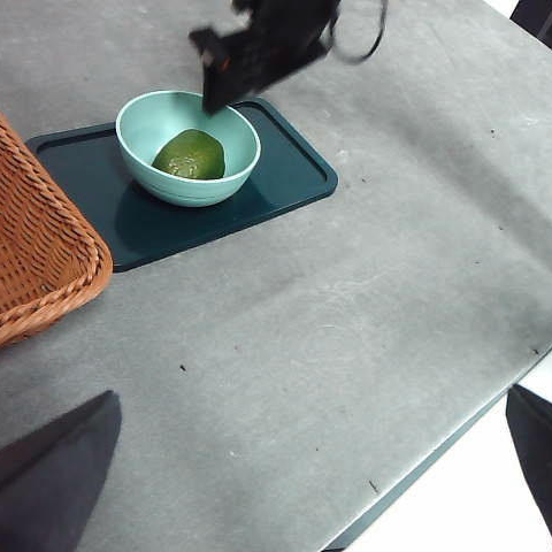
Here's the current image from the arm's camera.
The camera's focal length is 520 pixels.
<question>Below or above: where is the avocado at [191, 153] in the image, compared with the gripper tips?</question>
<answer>Above</answer>
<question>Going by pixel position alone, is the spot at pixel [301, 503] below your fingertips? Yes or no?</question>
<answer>Yes</answer>
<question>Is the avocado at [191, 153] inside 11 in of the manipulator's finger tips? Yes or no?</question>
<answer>No</answer>
